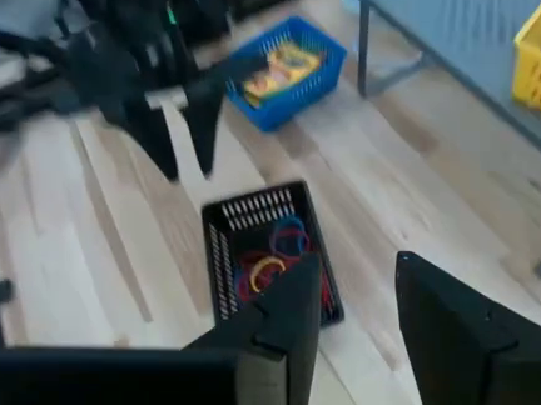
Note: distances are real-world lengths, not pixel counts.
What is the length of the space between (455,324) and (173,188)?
0.48 m

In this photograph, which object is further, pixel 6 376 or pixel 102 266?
pixel 102 266

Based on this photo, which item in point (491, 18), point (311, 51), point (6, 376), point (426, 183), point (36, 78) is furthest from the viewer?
point (36, 78)

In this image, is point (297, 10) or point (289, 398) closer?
point (289, 398)

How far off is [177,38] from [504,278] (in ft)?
1.24

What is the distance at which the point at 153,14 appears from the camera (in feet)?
1.05

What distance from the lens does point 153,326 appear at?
0.44 m

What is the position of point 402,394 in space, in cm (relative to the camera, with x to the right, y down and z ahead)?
(12.0, 17.4, 35.5)

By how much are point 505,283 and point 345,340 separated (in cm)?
17.2

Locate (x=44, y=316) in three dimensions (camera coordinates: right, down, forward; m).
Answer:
(-0.240, 0.123, 0.467)

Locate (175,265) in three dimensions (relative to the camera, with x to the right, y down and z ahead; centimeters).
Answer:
(-10.3, 7.0, 46.7)

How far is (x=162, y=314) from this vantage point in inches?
17.35

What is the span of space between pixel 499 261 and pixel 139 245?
397mm

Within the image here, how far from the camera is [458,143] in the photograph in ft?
1.56

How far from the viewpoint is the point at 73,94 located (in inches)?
13.84

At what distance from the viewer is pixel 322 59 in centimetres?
53.4

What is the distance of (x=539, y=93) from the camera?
28.3 centimetres

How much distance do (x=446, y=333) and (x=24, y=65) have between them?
2.583 feet

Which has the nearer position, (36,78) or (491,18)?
(491,18)

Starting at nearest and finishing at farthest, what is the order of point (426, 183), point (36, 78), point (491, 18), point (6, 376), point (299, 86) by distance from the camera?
1. point (6, 376)
2. point (491, 18)
3. point (426, 183)
4. point (299, 86)
5. point (36, 78)

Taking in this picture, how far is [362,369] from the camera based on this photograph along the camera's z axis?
0.37 metres

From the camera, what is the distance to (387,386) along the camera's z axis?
36.1 cm

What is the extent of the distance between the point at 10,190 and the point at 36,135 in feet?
0.30
